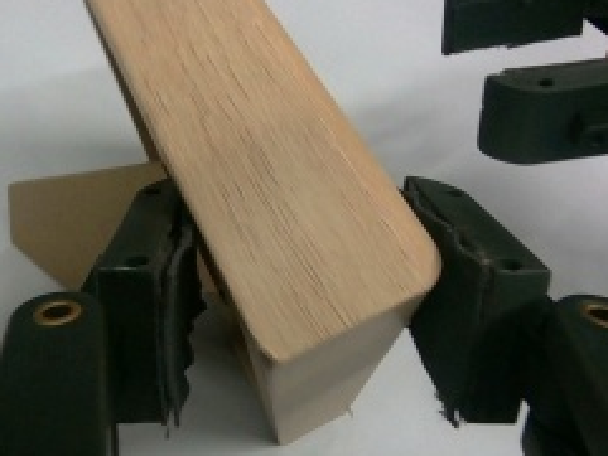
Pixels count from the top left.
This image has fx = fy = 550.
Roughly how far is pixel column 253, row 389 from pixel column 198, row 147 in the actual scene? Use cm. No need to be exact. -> around 12 cm
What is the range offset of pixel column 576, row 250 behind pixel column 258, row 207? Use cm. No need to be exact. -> around 21 cm
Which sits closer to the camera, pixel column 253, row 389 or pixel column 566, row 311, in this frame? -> pixel column 566, row 311
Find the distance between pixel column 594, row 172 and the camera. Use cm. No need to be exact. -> around 33 cm
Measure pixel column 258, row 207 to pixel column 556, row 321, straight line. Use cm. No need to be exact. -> around 4 cm
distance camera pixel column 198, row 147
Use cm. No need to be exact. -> around 8 cm
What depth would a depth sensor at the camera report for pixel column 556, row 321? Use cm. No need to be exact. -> around 7 cm
